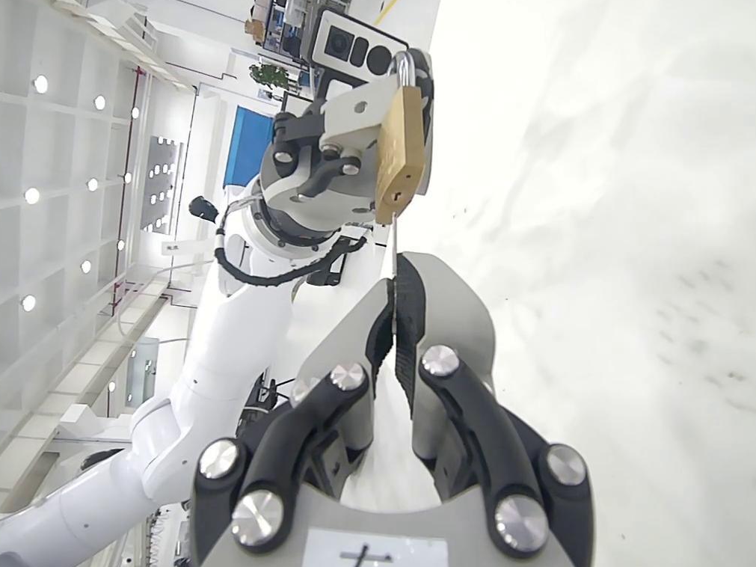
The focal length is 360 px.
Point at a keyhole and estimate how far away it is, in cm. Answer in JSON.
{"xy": [401, 193], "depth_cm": 13.2}
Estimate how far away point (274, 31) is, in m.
4.225
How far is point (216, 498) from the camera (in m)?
0.065
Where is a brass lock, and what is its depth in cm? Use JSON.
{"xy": [401, 141], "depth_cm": 12.2}
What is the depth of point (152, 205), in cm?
556.4
